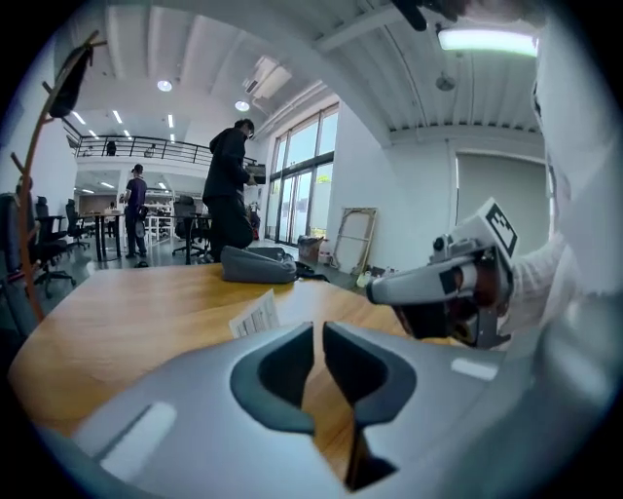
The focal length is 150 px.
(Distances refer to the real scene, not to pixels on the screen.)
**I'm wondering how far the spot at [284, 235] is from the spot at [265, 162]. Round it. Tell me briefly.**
I get 10 feet.

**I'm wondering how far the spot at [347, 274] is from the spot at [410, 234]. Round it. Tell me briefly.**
I get 4 feet.

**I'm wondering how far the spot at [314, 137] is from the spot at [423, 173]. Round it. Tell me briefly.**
I get 11 feet.

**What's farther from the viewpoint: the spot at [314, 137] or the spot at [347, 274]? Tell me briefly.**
The spot at [314, 137].

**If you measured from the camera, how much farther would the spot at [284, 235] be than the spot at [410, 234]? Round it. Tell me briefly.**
Roughly 9 feet.

